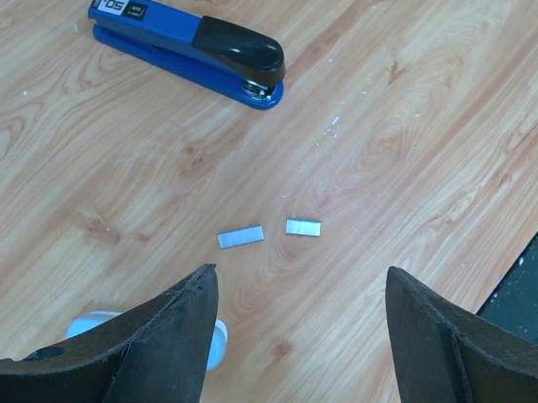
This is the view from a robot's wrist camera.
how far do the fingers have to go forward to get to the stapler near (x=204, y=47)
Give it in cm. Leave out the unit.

19.9

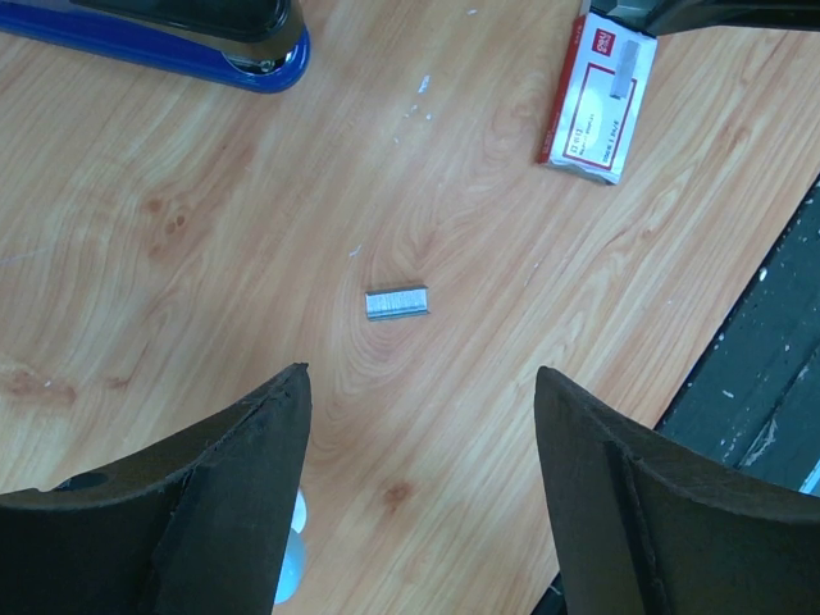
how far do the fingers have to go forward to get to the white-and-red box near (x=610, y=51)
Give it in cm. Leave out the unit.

16.9

